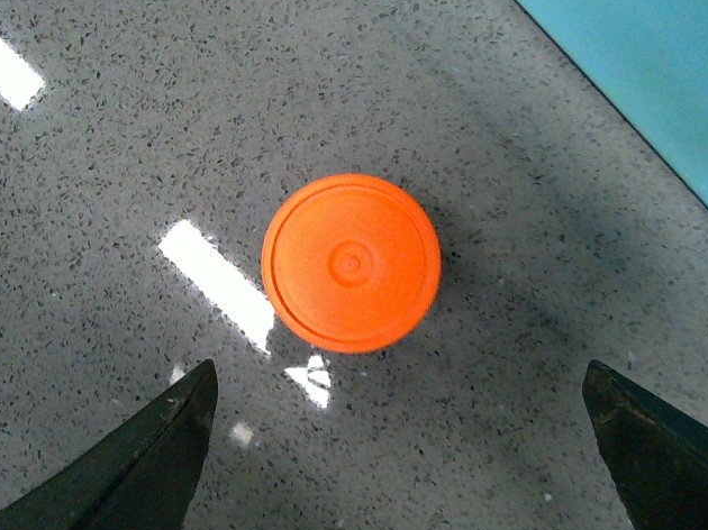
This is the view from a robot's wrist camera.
What is the true 3D distance from pixel [34, 33] to pixel [407, 135]?
About 16.4 centimetres

Report the point-to-point distance between pixel [245, 147] and pixel [405, 133].
About 6.8 centimetres

Depth of pixel [327, 135] from the viewer?
About 18.9 centimetres

